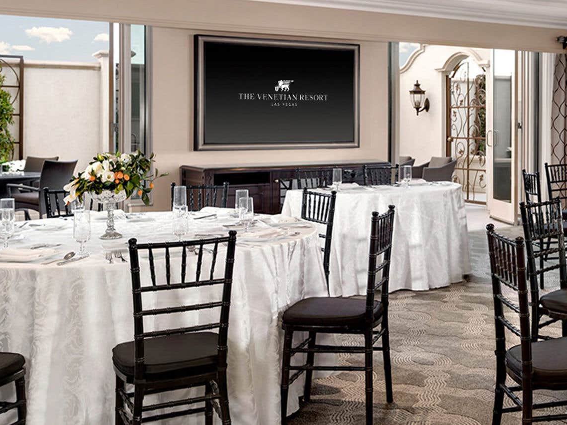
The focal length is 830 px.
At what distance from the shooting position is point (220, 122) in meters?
8.76

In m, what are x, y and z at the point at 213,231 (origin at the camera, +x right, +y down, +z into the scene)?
(-0.33, 0.09, 4.00)

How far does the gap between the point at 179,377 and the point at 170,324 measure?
43 cm

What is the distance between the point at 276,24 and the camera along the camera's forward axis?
8055mm

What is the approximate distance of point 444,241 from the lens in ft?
21.0

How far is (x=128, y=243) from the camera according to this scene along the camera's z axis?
3146 millimetres

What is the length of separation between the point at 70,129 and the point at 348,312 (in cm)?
1132

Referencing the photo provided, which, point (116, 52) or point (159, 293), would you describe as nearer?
point (159, 293)

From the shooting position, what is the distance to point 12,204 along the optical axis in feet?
12.8

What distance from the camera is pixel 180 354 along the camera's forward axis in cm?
304

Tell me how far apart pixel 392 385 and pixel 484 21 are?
591cm

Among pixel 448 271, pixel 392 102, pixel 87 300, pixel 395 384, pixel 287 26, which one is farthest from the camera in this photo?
pixel 392 102

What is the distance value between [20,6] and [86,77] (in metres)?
7.23

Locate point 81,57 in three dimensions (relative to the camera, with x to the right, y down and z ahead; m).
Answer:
(-3.43, -2.64, 14.45)

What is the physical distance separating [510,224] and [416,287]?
14.7ft

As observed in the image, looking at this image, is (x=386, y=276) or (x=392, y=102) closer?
(x=386, y=276)

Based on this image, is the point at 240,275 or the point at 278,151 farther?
the point at 278,151

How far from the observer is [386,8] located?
840cm

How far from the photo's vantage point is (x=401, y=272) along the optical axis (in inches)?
247

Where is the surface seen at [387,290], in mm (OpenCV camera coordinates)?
(466, 350, 3703)

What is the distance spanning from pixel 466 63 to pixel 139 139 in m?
6.59

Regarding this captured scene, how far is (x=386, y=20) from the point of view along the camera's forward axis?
8.47m

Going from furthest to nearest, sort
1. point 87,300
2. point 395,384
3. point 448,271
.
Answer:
point 448,271
point 395,384
point 87,300
